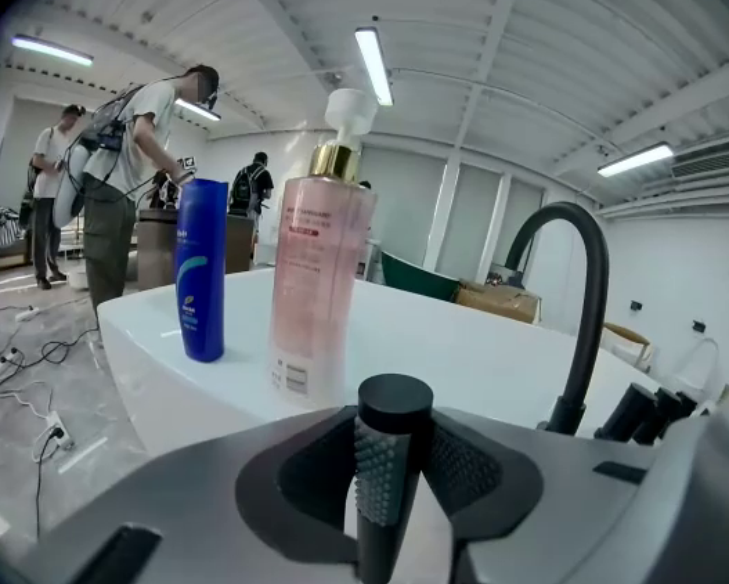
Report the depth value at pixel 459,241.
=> 343.3 centimeters
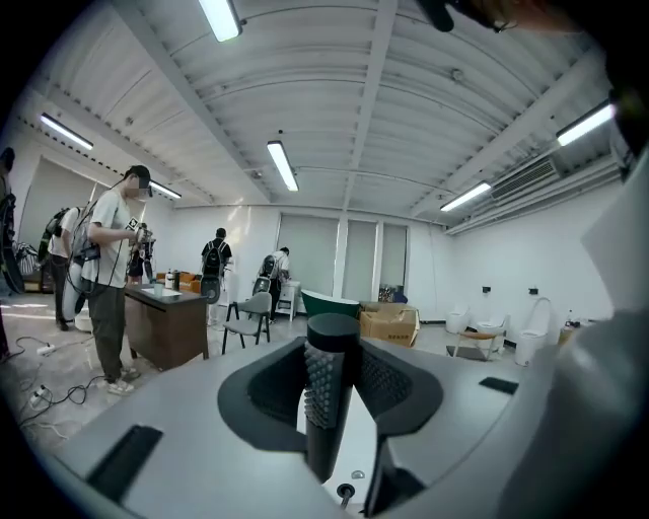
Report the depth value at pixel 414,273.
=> 363.7 centimeters
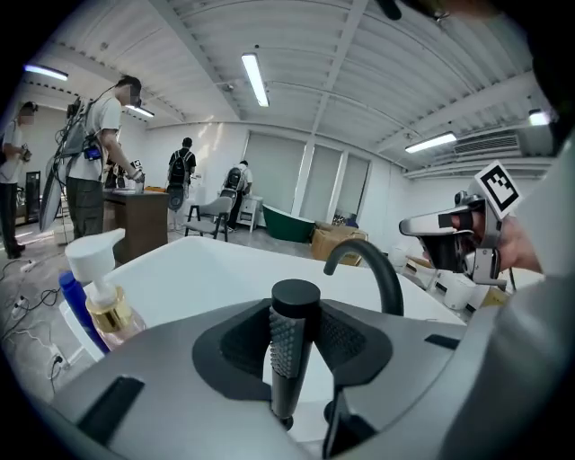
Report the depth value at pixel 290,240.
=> 308.3 centimeters
